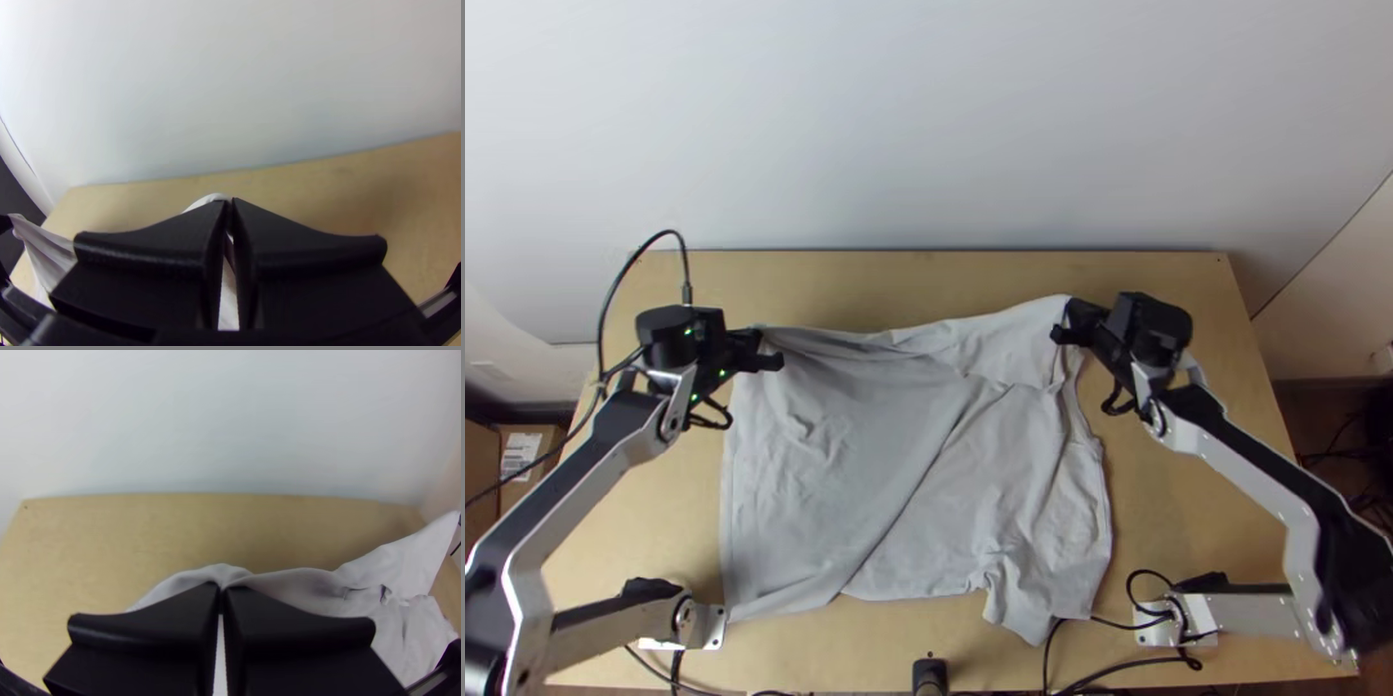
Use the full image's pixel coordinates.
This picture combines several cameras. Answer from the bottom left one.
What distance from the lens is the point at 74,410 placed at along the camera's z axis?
0.831 ft

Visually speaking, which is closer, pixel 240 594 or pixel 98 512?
pixel 240 594

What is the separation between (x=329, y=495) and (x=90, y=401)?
0.59 m

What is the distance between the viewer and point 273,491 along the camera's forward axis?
0.50 m

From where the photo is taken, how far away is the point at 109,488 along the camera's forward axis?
380 mm

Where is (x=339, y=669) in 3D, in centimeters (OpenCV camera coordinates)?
(2.3, 3.0, 3.4)

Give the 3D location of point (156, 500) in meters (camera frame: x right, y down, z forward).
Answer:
(-0.134, -0.041, 0.388)

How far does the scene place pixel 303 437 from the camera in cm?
41.2

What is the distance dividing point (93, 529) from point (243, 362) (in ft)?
1.18

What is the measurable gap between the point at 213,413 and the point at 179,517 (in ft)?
0.61

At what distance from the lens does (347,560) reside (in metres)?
0.37

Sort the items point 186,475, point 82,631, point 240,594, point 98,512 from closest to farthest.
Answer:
1. point 82,631
2. point 240,594
3. point 98,512
4. point 186,475

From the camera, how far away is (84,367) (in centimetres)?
21.0

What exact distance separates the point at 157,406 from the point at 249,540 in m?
0.27

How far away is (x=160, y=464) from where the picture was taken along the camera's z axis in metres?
0.38

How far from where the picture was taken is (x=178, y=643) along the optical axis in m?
0.04

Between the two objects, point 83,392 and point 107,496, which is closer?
point 83,392

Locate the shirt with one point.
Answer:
(312, 584)
